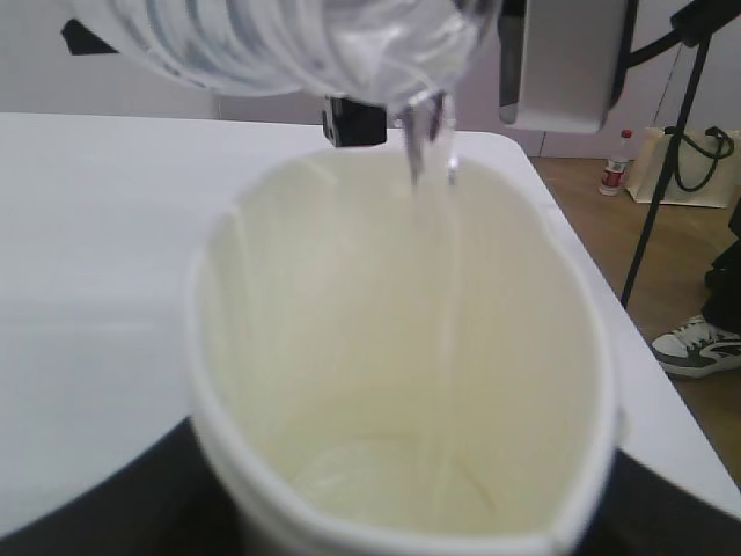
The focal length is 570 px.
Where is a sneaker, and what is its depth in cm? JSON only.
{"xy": [696, 350], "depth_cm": 113.9}
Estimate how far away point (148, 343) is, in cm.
26.7
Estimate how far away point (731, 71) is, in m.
1.809
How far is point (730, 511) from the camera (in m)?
0.215
